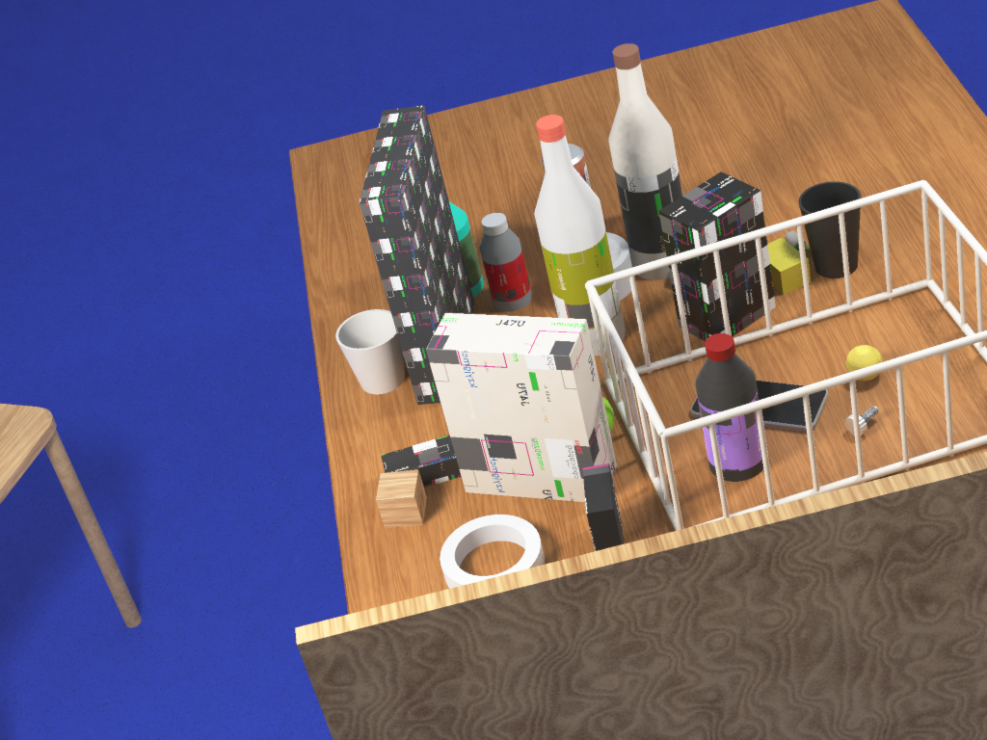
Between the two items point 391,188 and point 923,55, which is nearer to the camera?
point 391,188

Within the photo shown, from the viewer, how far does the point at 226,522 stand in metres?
3.281

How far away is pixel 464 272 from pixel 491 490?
35.4 centimetres

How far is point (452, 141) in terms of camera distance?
2.619 m

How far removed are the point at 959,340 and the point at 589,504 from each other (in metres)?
0.403

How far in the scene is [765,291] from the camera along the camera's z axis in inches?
82.27

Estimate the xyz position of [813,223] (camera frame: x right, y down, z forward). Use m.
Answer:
(0.373, -0.172, 2.141)

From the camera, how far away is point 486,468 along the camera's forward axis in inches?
78.14

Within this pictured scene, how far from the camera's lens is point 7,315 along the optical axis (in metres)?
3.964

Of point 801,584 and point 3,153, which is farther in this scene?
point 3,153

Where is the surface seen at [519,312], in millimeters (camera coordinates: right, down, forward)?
(32, -71, 2263)

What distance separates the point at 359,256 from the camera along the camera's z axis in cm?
243.2

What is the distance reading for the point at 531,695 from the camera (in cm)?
163.2

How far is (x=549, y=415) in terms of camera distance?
1902 millimetres

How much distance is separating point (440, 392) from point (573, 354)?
0.540 ft

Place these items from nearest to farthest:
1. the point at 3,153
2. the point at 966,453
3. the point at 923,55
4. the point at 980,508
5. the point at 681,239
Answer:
the point at 980,508 → the point at 966,453 → the point at 681,239 → the point at 923,55 → the point at 3,153

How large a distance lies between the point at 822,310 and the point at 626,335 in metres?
0.231

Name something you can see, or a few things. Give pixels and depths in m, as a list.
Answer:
- bolt (863, 420): 1.954 m
- bottle (642, 163): 2.155 m
